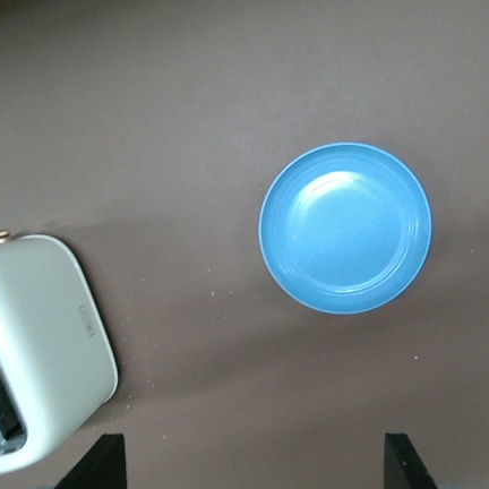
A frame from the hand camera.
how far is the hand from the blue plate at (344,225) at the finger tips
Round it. 39 cm.
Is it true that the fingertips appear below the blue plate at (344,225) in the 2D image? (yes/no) Yes.
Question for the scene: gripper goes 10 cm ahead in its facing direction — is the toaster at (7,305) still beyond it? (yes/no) Yes.
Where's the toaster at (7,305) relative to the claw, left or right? Left.
